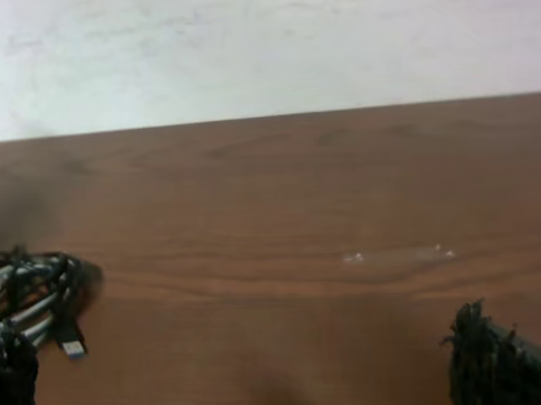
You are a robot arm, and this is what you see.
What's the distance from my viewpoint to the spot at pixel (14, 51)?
0.571m

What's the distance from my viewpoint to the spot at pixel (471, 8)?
0.527m

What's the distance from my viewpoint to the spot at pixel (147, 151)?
0.563m

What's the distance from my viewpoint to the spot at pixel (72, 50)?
0.567m

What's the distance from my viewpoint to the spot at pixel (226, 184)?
0.469m

